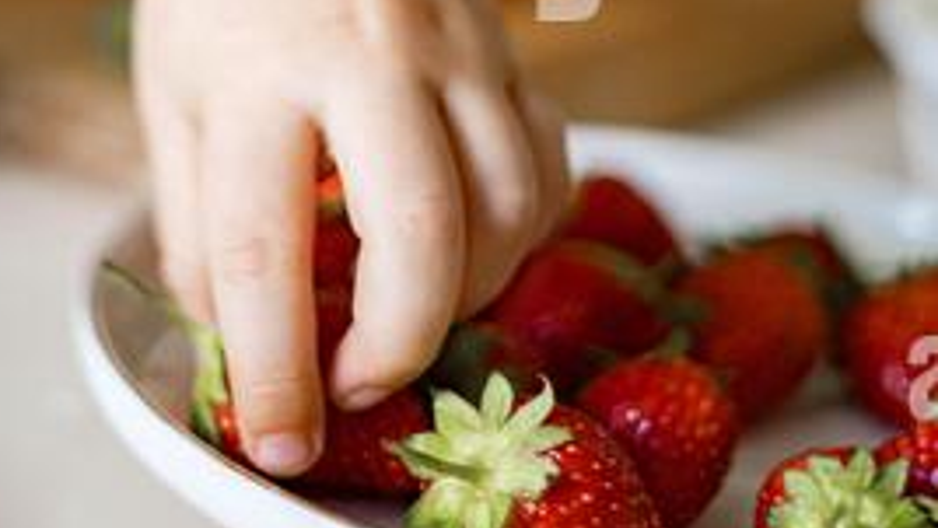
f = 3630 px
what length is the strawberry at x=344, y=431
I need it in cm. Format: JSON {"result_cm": 4.9}
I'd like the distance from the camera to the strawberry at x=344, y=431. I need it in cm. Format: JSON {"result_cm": 47.6}
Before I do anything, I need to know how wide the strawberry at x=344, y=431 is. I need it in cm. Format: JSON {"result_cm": 2.6}
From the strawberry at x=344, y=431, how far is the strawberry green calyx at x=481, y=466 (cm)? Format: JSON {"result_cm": 2.4}
